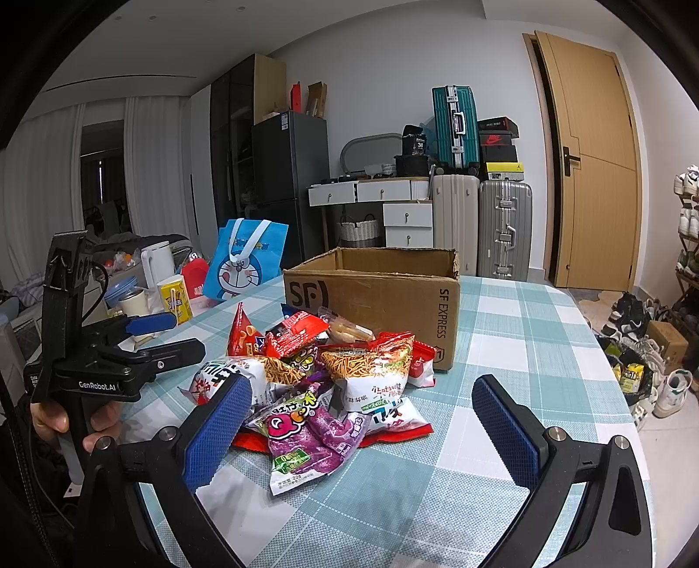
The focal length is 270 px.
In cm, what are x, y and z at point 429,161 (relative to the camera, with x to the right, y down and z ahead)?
(46.8, -98.6, 163.5)

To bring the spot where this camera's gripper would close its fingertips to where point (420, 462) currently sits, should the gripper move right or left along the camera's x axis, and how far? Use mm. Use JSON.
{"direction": "right", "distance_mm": 44}

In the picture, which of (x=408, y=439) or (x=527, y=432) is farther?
(x=408, y=439)

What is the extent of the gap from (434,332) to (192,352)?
215 mm

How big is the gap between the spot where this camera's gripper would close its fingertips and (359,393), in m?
0.07

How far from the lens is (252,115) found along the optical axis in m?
1.93

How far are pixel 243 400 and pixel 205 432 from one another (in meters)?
0.03

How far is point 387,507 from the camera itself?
142 millimetres

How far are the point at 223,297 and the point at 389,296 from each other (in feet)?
2.03

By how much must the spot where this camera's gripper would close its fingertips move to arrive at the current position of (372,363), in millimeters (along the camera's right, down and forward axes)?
(7, 9, 72)

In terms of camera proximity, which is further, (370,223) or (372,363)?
(370,223)

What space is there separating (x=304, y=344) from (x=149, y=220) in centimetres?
339.8

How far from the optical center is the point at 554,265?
5.678 feet

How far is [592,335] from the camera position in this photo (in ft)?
0.97

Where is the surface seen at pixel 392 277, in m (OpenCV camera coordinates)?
(0.028, -0.024, 0.251)

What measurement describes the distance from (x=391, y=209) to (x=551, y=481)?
186.9 centimetres

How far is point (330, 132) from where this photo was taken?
215.8 cm

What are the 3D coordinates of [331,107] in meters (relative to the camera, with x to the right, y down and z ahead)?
(-0.292, -1.855, 2.043)

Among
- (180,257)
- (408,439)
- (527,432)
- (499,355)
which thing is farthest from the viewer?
(180,257)

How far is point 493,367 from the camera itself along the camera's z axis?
27.5 cm

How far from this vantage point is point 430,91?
1.64 metres

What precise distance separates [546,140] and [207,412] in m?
2.40

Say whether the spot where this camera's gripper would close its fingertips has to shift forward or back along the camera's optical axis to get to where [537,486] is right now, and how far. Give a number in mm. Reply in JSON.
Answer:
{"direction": "back", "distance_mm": 86}

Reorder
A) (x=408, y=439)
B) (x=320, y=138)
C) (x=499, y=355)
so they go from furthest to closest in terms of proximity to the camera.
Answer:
(x=320, y=138) → (x=499, y=355) → (x=408, y=439)

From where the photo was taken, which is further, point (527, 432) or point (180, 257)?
point (180, 257)

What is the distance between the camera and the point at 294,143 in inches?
72.69

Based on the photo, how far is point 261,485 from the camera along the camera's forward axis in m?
0.16
